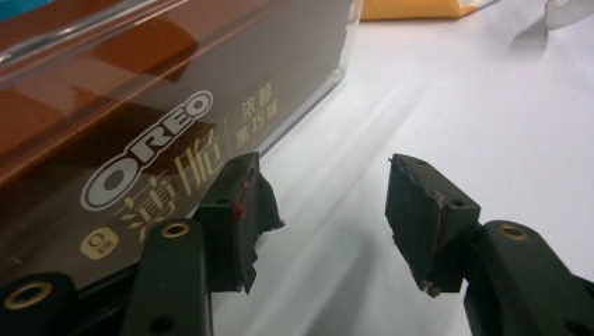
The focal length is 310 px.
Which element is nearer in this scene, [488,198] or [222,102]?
[222,102]

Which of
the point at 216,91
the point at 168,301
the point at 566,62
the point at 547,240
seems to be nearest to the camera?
the point at 168,301

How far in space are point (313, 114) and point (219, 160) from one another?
2.50 inches

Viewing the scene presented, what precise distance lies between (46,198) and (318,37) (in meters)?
0.11

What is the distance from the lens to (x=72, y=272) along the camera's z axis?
0.251 feet

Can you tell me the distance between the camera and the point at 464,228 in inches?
2.67

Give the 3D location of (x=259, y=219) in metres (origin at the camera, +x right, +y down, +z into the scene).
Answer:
(-0.011, 0.015, 0.087)

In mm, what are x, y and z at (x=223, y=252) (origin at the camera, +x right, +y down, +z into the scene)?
(-16, 18, 67)

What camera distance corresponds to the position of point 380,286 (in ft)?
0.35

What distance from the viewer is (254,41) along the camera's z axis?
92 mm

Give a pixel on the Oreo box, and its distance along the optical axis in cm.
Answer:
(140, 153), 7.6 cm

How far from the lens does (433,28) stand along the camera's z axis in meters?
0.20

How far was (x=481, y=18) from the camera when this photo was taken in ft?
0.71

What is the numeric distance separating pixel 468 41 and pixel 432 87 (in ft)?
0.20

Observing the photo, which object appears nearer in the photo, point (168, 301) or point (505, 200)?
point (168, 301)

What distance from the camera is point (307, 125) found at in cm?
14.8

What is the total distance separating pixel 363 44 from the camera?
190 millimetres
